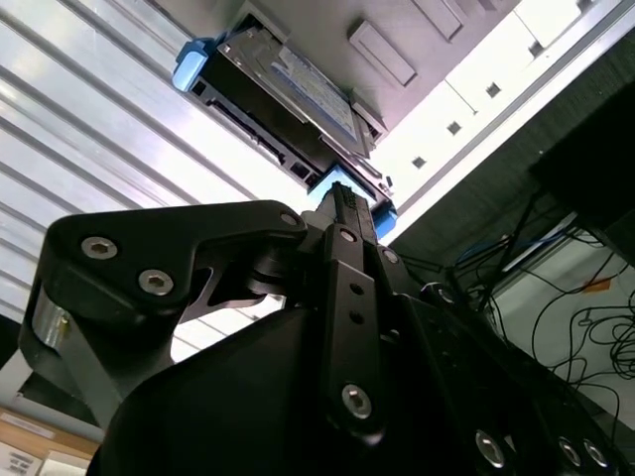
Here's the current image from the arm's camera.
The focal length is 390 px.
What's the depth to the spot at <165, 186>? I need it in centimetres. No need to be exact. approximately 35 cm
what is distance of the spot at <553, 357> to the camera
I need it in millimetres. approximately 1435 mm
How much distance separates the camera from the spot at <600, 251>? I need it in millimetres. approximately 1200 mm
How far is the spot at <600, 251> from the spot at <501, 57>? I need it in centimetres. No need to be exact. approximately 118 cm
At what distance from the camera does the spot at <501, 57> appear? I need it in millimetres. approximately 294 mm
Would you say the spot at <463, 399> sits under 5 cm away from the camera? no
